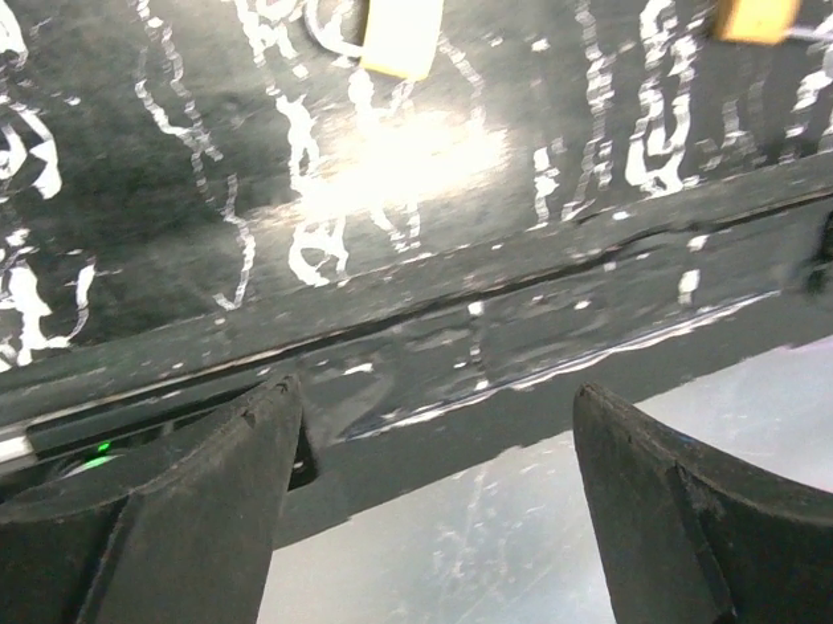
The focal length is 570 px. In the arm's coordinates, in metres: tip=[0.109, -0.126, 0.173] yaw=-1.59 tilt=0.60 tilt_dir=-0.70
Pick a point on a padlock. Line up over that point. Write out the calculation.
Padlock: pixel (396, 52)
Where the gripper would land: (306, 236)
Error right in the picture ~ 0.045 m
Error up in the picture ~ 0.084 m
Picture right, in the arm's axes = (cos(yaw), sin(yaw)) = (cos(-1.59), sin(-1.59)) = (-0.019, -1.000)
Picture up, in the arm's axes = (-sin(yaw), cos(yaw)) = (1.000, -0.019)
Move = error right * picture right + error up * picture up = 0.045 * (-0.019, -1.000) + 0.084 * (1.000, -0.019) = (0.083, -0.047) m
New position = tip + move = (0.109, -0.126) + (0.083, -0.047) = (0.192, -0.173) m
Length of the move = sqrt(0.083**2 + (-0.047)**2) = 0.095 m
Already lined up (within 0.02 m)? 0.095 >= 0.02, so no
